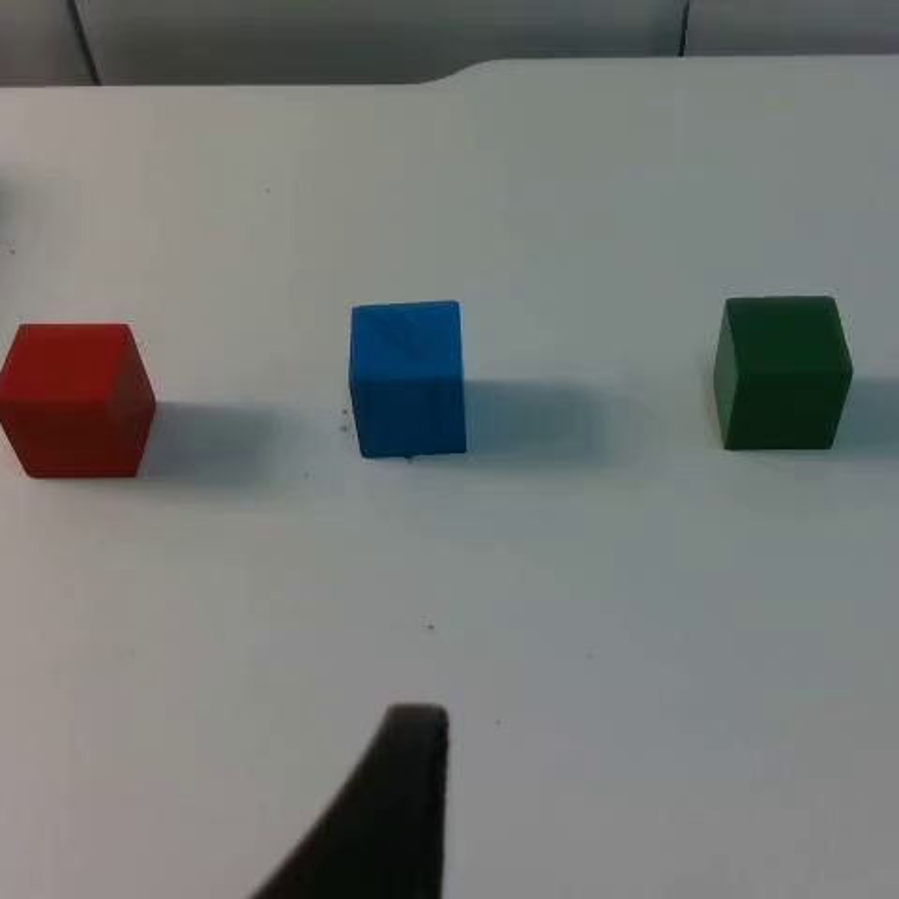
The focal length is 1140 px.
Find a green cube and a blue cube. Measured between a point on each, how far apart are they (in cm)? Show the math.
Green cube: pixel (781, 369), depth ≈ 49.0 cm
Blue cube: pixel (409, 377), depth ≈ 49.2 cm
Offset in the image plane ≈ 16.0 cm
Depth offset = 49.2 − 49.0 = 0.2 cm
Straight-line distance = √(offset in the image plane² + depth offset²) = √(16.0² + 0.2²) = 16.0 cm
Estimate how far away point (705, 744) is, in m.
0.43
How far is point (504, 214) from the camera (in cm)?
65.4
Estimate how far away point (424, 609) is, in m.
0.47
